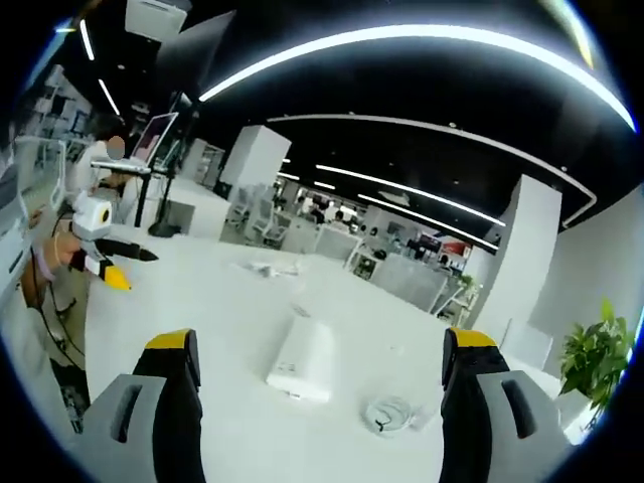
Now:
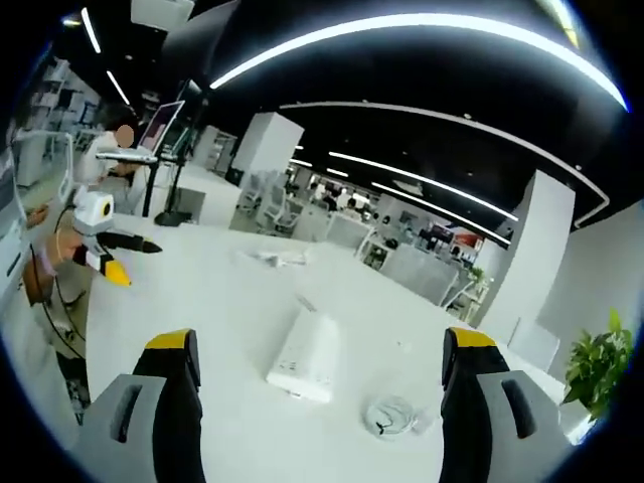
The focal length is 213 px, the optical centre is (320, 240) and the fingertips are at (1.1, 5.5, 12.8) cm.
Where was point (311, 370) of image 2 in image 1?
[309, 372]
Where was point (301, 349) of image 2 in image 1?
[298, 352]
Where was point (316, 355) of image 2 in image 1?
[313, 359]
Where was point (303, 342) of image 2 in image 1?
[300, 346]
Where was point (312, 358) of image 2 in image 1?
[309, 361]
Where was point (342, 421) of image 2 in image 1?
[341, 420]
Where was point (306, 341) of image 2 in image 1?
[303, 346]
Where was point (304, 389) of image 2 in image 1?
[303, 390]
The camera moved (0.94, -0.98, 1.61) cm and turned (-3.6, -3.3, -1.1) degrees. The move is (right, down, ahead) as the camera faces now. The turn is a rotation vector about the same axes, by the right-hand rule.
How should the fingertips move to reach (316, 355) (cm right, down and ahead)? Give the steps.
Match in image 1: (313, 359)
Lens distortion: too large to triangulate
Depth ≈ 29.3 cm
Right of the camera ≈ -0.7 cm
Down from the camera ≈ 17.7 cm
From the fingertips = (right, down, depth) - fingertips = (-0.7, 17.7, 29.3) - (1.1, 5.5, 12.8) = (-1.8, 12.2, 16.5) cm
Is that point where the fingertips would close? no
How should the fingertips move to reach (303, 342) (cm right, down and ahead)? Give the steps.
Match in image 1: (300, 346)
Lens distortion: too large to triangulate
Depth ≈ 31.2 cm
Right of the camera ≈ -2.8 cm
Down from the camera ≈ 16.3 cm
From the fingertips = (right, down, depth) - fingertips = (-2.8, 16.3, 31.2) - (1.1, 5.5, 12.8) = (-3.9, 10.8, 18.4) cm
Is that point where the fingertips would close? no
